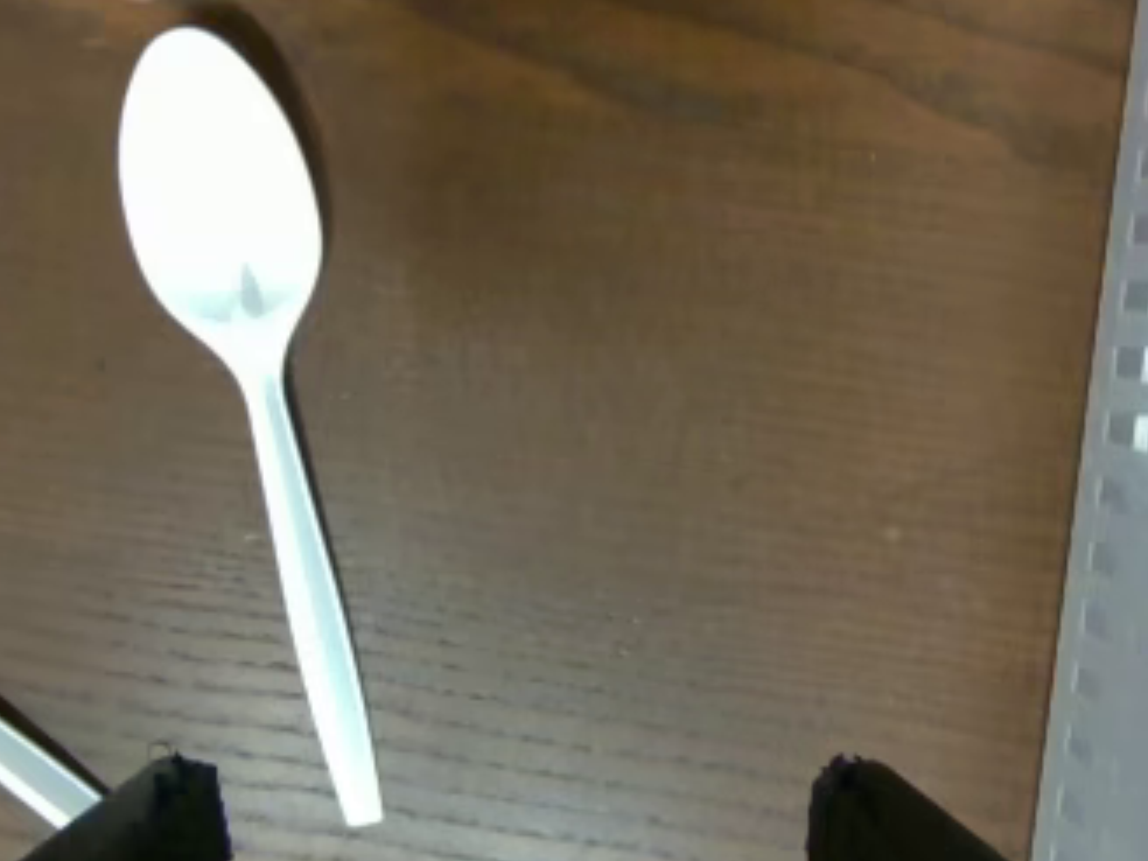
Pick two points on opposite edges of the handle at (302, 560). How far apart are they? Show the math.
True size ≈ 10.1 cm
Opposite edges: (260, 375), (364, 825)
Size in the image = √((364 - 260)² + (825 - 375)²) = 462 px
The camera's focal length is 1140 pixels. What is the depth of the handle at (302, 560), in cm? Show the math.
Depth = focal length × true size / size in the image = 1140 × 10.1 / 462 = 24.9 cm
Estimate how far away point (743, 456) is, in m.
0.245
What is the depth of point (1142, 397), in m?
0.222
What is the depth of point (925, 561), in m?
0.249
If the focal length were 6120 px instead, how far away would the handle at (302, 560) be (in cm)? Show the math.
Depth = focal length × true size / size in the image = 6120 × 10.1 / 462 = 133.8 cm
